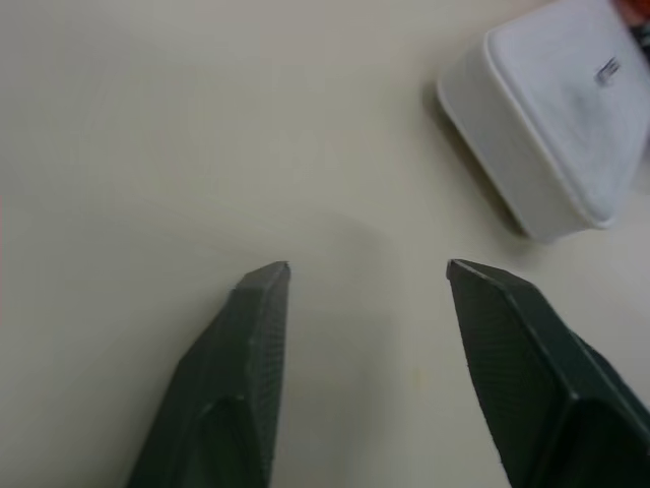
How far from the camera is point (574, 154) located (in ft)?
0.451

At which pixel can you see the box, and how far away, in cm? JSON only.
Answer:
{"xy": [554, 113], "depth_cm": 13.7}

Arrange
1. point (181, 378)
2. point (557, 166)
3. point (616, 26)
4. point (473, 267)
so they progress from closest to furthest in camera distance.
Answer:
point (181, 378) → point (473, 267) → point (557, 166) → point (616, 26)

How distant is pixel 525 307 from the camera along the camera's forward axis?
2.69 inches

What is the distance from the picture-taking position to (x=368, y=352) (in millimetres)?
105

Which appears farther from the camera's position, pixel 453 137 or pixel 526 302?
pixel 453 137

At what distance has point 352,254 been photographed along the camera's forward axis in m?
0.115

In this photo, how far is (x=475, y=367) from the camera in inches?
3.32

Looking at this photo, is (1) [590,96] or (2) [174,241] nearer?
(2) [174,241]

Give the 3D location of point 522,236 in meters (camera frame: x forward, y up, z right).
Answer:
(0.171, 0.004, 0.085)

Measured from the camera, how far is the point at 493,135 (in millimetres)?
141

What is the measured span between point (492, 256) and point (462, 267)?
0.239ft

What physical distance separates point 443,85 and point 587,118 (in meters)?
0.057

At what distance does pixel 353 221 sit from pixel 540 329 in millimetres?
66

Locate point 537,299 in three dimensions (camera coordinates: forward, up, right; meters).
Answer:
(0.070, -0.010, 0.038)

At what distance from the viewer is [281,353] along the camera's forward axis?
0.273ft

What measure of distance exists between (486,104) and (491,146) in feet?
0.050

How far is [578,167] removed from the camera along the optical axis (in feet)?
0.447
